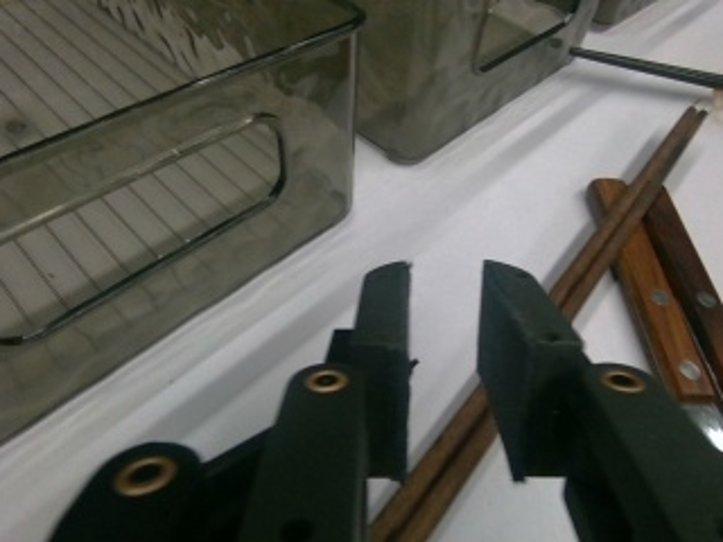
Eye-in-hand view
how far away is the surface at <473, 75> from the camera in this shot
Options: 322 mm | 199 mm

199 mm

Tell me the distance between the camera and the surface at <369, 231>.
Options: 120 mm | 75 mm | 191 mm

191 mm

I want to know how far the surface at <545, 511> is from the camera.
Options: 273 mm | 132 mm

132 mm

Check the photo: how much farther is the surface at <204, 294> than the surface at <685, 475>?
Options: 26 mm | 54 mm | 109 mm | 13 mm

109 mm

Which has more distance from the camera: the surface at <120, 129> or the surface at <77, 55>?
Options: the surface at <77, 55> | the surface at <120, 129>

the surface at <77, 55>

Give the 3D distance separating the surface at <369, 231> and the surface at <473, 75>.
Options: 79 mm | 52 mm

79 mm

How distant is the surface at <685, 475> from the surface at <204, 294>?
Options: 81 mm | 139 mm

139 mm

